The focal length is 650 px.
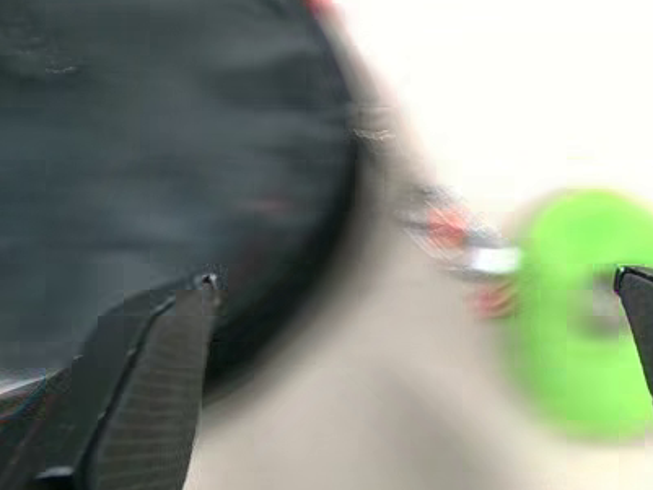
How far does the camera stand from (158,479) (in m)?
0.076

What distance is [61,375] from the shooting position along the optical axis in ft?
0.235

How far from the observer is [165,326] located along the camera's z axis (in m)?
0.080

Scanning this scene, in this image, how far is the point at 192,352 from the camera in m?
0.091

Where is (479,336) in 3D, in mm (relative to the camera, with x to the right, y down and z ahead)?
(38, 23, 160)

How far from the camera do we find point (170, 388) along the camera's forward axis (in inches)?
3.15

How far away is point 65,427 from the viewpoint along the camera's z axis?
63mm

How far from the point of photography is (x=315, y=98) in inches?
7.25

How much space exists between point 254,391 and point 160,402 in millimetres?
75

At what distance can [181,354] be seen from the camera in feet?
0.280

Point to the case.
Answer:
[82, 124]

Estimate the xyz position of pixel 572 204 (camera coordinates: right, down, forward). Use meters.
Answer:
(0.068, -0.011, 0.174)

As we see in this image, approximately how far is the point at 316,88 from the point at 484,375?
9.2 cm

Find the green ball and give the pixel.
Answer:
[587,311]
